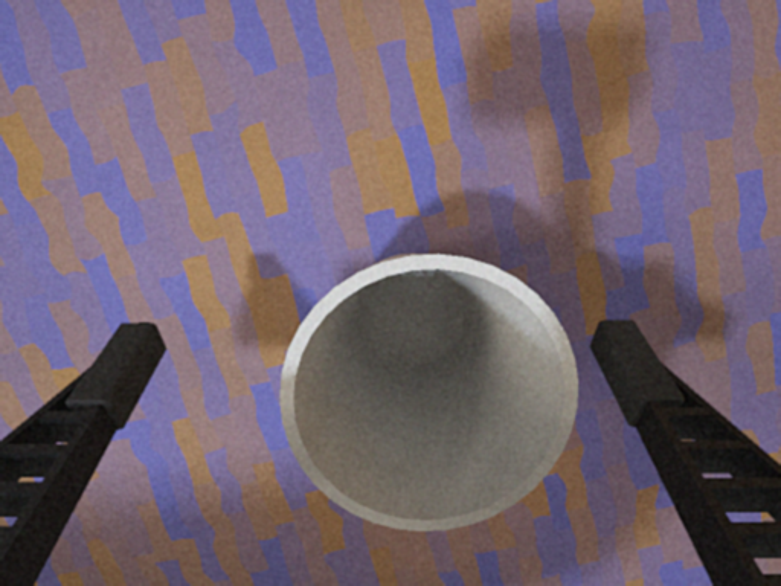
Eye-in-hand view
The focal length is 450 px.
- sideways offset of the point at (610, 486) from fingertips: 10 cm to the right
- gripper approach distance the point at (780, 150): 8 cm
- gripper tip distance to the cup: 5 cm
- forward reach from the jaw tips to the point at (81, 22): 9 cm
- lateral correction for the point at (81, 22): 10 cm to the left
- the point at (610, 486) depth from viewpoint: 19 cm
